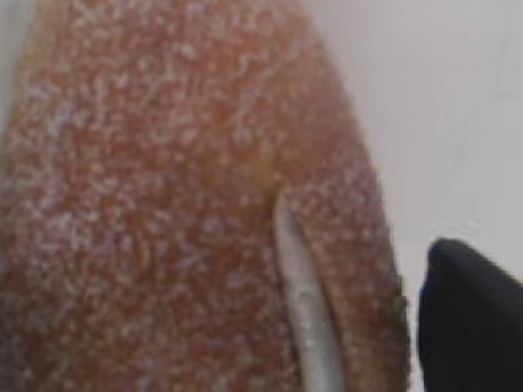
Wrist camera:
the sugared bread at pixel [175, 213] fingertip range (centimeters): 3.0
